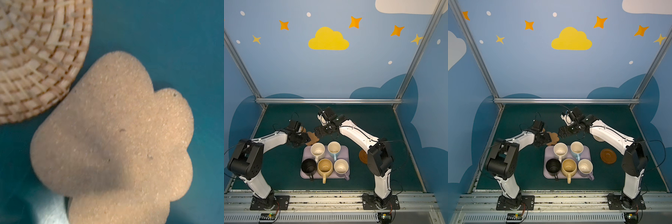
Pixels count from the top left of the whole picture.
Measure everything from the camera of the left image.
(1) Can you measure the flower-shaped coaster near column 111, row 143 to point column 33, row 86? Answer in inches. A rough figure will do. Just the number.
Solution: 2
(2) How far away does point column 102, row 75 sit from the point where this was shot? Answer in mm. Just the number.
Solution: 102
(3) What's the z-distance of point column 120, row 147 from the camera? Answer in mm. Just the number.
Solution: 109
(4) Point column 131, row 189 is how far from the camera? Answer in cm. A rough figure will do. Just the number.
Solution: 12
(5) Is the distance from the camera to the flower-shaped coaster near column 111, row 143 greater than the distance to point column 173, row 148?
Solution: No.
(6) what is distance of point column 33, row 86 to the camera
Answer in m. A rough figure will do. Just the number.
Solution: 0.08
